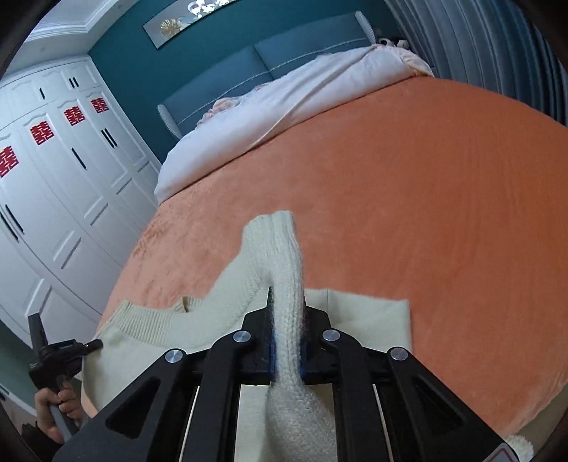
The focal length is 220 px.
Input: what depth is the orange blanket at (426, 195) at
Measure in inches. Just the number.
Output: 11.5
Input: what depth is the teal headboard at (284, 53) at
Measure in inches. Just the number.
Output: 50.7
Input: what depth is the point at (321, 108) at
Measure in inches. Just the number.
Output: 35.1
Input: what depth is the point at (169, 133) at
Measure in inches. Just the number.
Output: 68.1
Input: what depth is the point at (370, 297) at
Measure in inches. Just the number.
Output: 8.7
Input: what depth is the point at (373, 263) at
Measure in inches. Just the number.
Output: 10.4
